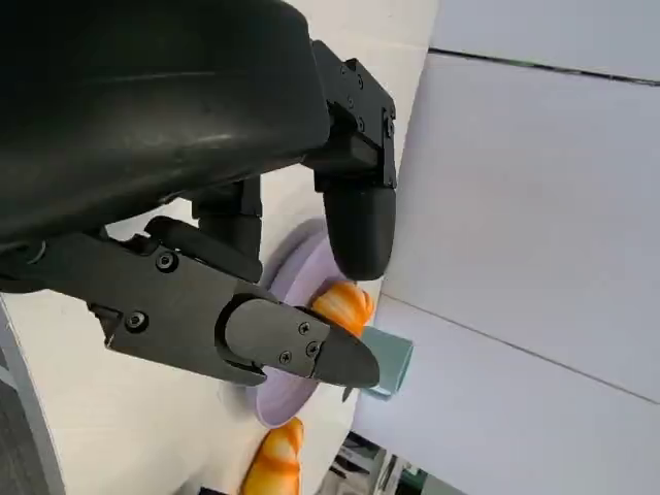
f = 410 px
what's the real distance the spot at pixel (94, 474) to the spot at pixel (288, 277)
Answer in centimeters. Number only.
17.3
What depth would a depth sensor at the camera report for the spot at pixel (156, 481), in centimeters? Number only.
27.7
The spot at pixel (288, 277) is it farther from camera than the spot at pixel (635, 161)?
No.
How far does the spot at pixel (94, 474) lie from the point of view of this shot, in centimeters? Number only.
21.9
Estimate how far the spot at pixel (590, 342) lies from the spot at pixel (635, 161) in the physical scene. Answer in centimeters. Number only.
25.8
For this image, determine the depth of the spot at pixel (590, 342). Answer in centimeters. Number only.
57.6
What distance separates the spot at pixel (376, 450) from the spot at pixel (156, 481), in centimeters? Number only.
149.6
